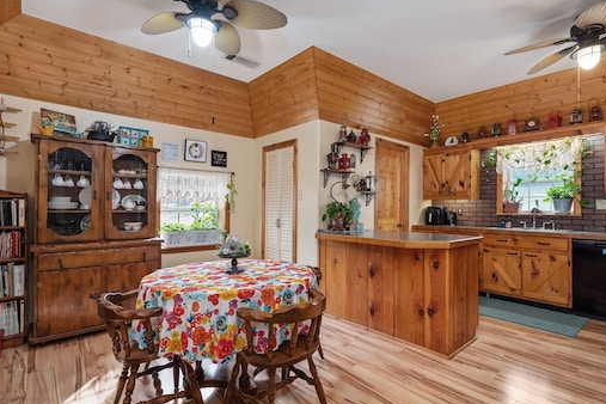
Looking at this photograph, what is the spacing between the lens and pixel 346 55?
371 cm

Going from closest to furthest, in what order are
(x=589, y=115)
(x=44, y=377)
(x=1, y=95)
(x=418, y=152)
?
(x=44, y=377)
(x=1, y=95)
(x=589, y=115)
(x=418, y=152)

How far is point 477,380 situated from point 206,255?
3480 millimetres

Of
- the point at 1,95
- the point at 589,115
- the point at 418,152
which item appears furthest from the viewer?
the point at 418,152

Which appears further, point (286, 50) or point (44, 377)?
point (286, 50)

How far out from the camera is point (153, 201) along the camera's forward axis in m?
3.71

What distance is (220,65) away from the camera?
400cm

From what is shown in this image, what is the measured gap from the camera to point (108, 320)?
1806 mm

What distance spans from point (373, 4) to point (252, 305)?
2.63m

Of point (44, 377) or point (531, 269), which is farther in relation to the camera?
point (531, 269)

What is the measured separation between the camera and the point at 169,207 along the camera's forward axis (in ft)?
14.1

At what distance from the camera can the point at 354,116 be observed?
431 centimetres

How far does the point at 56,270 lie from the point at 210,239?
5.69 feet

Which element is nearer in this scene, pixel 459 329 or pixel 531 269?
pixel 459 329

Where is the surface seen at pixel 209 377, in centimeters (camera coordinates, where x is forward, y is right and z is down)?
(247, -71, 135)

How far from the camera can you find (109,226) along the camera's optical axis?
3.43 meters

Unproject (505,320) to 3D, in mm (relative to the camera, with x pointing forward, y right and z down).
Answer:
(3613, 2353, 1385)

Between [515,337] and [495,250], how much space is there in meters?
1.53

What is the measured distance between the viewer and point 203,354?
6.14 ft

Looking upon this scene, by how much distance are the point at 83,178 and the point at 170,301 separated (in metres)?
2.28

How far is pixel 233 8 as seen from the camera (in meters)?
2.37

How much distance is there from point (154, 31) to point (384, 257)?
9.39 ft

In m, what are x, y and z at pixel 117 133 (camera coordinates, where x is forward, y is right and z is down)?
(3.75, -2.11, -0.78)
